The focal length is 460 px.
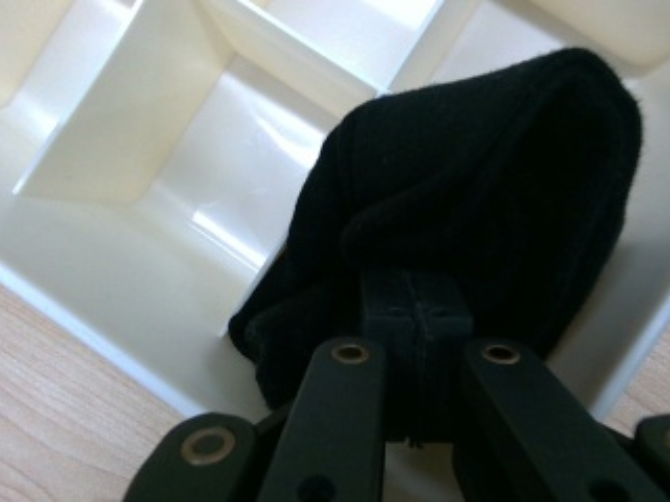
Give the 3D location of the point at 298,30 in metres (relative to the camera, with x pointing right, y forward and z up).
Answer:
(-0.011, 0.145, 0.070)

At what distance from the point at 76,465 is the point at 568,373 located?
0.160 metres

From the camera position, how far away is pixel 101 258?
0.102m

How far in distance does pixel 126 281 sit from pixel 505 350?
7.7 centimetres

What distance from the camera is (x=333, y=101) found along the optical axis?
12.9cm

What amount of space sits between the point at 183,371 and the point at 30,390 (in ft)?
0.375

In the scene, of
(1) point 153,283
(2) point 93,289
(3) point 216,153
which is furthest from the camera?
(3) point 216,153

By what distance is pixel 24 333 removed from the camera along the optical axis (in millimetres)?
158

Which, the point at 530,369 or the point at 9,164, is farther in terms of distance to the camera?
the point at 9,164

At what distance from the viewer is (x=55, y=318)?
73 mm

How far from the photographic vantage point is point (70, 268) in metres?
0.087

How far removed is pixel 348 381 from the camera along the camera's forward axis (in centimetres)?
6.4

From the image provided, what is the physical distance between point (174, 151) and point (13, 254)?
7.7cm

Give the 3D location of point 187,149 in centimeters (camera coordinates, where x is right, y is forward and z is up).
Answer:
(-4.7, 14.9, 3.3)

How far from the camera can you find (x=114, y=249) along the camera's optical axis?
0.363 ft

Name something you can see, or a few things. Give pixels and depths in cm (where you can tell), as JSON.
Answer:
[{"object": "cream divided organizer tray", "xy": [103, 262], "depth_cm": 10.0}, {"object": "folded black cloth", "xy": [459, 199]}]

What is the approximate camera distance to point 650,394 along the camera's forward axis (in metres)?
0.136

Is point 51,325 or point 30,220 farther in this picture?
point 51,325
